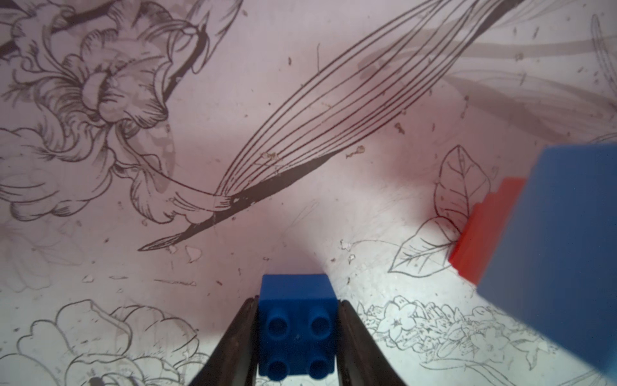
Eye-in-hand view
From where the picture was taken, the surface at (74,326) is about 0.099m away.
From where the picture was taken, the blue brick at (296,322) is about 0.083m away.
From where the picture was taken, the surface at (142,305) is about 0.101m away.
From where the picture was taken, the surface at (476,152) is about 0.105m away.
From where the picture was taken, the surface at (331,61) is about 0.097m away.
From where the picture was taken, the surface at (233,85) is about 0.095m away.
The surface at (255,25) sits 0.093m from the camera.
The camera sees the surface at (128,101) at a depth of 0.092m.
